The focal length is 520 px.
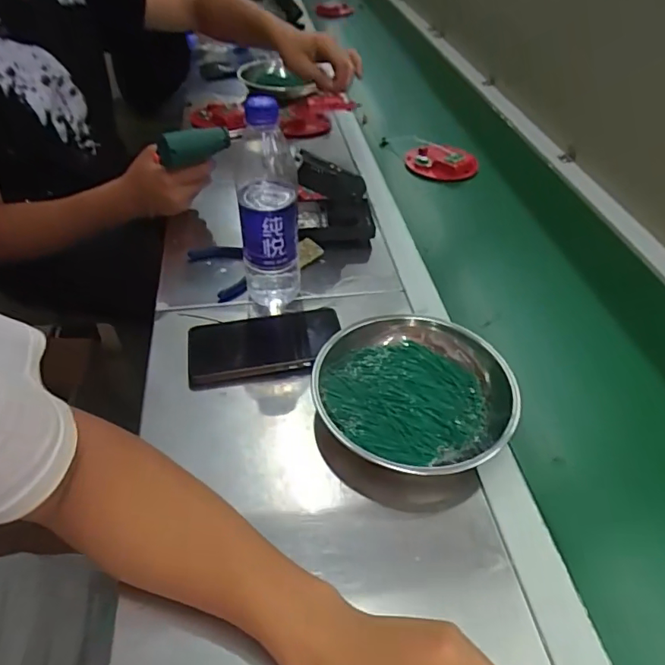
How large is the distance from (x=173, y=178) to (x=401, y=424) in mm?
481

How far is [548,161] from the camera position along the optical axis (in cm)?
93.0

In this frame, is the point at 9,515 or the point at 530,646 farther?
the point at 530,646

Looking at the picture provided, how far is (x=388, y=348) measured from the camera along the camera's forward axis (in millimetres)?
546

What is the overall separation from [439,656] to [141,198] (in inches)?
27.56

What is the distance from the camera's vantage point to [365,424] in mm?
472

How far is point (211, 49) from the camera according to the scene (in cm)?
152.3

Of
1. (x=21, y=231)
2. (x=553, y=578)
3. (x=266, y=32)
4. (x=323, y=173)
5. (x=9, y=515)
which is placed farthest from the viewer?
(x=266, y=32)

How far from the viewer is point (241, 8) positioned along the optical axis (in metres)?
1.033

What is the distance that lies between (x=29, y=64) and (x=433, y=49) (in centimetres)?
112.4

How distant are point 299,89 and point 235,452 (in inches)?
36.15

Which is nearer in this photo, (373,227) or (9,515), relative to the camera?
(9,515)

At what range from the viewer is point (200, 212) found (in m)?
0.805

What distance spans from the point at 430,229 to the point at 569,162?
0.266m

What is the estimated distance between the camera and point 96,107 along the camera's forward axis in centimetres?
101.6

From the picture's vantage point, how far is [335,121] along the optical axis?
101.6 cm

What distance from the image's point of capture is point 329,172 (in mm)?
689

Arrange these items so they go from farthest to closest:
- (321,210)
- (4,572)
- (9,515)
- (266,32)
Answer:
(266,32) → (321,210) → (4,572) → (9,515)

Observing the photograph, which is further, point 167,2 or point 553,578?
point 167,2

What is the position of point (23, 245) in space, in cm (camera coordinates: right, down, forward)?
(-53.1, -15.0, 89.5)

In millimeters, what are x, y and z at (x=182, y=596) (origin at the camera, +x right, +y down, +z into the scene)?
(-104, 182, 360)

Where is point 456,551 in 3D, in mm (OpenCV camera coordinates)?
(185, 327, 777)

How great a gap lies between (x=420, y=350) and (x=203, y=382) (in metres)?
0.228
